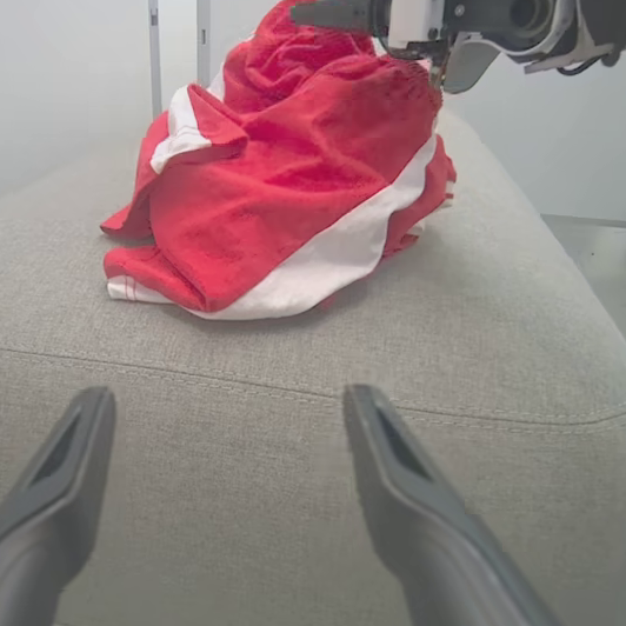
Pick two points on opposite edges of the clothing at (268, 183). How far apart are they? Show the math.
True size ≈ 16.0 cm
Edges: (183, 87), (355, 281)
Size in pixels = √((355 - 183)² + (281 - 87)²) = 259 px
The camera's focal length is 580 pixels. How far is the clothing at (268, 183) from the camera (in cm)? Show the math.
Distance from the camera = focal length · true size / size in pixels = 580 · 16.0 / 259 = 35.8 cm
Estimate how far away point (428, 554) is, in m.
0.072
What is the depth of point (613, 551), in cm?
30.2
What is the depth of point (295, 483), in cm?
31.1
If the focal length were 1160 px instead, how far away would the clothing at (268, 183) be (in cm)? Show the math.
Distance from the camera = focal length · true size / size in pixels = 1160 · 16.0 / 259 = 71.7 cm
